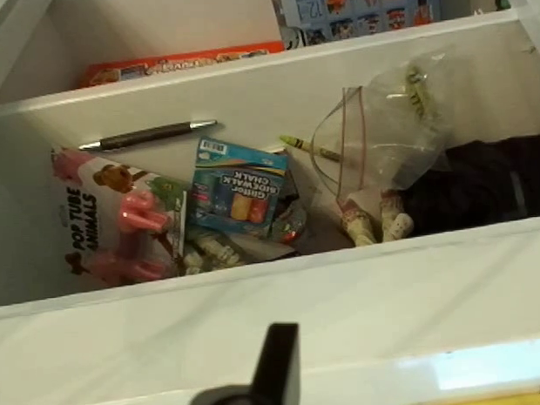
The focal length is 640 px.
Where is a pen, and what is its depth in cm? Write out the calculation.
Location: (158, 133)
Endpoints: (80, 149), (216, 121)
Span in pixels = √((216 − 80)² + (149 − 121)²) = 139 px
Real span ≈ 13.6 cm
Depth = focal length × real span / span in pixels = 640 × 13.6 / 139 = 62.6 cm
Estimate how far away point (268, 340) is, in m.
0.144
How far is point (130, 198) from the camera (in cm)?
63.9
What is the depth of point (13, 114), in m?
0.596
